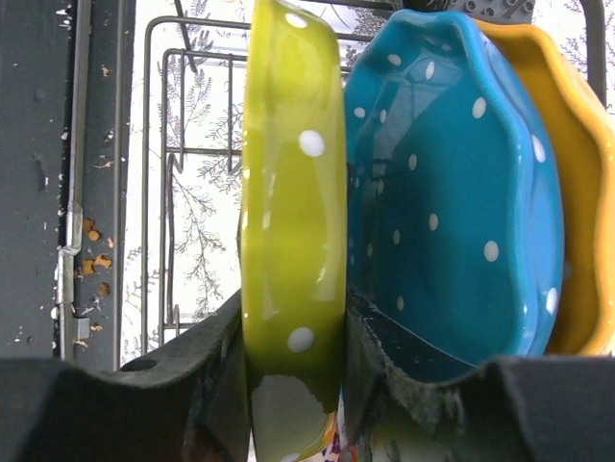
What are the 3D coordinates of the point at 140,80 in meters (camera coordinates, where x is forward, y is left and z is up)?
(0.274, 0.111, 0.100)

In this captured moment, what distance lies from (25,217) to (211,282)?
12.3cm

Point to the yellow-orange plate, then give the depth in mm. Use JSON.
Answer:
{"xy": [600, 192], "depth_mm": 116}

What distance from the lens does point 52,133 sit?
0.857 ft

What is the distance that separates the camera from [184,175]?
0.28m

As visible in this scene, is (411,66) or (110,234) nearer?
(411,66)

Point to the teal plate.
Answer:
[446,192]

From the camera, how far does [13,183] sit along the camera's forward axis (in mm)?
256

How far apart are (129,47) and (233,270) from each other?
16.4cm

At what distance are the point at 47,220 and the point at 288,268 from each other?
0.747 feet

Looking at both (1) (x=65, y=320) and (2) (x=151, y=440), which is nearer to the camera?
(2) (x=151, y=440)

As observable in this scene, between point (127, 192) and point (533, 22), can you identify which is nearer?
point (127, 192)

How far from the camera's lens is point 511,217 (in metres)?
0.11

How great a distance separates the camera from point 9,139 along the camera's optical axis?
25.5 cm

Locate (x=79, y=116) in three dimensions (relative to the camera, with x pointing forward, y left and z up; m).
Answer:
(0.266, 0.148, 0.074)

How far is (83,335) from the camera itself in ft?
0.86

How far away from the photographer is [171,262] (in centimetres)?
27.5

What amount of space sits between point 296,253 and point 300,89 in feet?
0.13

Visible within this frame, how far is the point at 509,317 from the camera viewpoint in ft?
0.35
